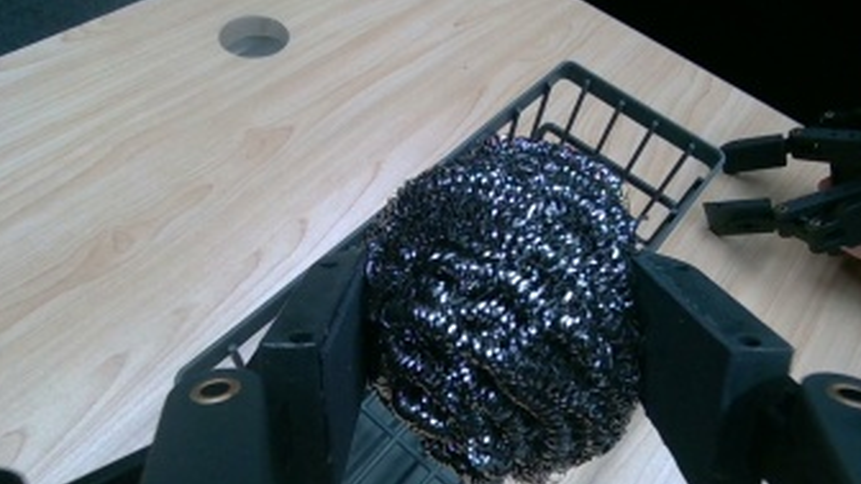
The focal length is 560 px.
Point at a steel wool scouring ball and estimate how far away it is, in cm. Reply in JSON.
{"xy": [500, 236], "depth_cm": 8.8}
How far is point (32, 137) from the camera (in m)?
0.331
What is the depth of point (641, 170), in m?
0.387
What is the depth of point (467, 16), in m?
0.455
